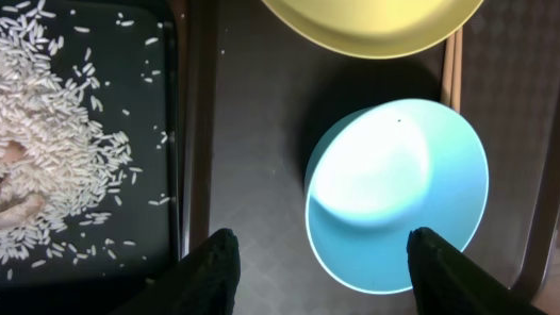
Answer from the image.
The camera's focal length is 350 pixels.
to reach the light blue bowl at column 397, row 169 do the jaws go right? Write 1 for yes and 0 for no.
1

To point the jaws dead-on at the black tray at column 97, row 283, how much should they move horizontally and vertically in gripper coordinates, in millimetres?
132 millimetres left, 102 millimetres down

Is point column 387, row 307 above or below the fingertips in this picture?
below

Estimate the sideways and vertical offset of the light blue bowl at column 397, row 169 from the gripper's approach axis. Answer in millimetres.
56 millimetres right, 67 millimetres down

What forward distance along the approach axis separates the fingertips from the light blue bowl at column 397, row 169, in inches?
5.5 inches

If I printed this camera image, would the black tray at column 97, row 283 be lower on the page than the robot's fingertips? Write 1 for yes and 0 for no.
1

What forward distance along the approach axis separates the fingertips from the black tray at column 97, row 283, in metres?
0.069 metres

